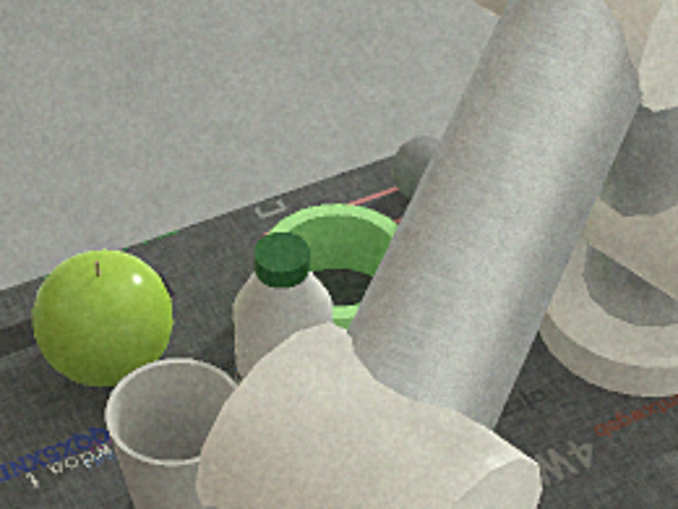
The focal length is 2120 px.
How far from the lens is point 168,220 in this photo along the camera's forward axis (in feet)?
8.10

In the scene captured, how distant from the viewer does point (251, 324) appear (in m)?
1.16

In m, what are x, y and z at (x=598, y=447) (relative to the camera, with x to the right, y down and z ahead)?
(0.152, 0.113, 1.237)

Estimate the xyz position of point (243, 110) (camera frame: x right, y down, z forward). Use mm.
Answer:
(-116, -175, 2597)

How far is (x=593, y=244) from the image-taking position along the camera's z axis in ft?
4.01

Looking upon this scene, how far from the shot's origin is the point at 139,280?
4.047 feet

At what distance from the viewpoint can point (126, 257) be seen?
4.093 ft

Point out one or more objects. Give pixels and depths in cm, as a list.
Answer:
- cup [165,429]: 119.8 cm

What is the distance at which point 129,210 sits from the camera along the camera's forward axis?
2.48 m

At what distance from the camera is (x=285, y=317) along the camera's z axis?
1.15 meters

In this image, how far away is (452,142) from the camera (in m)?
0.97
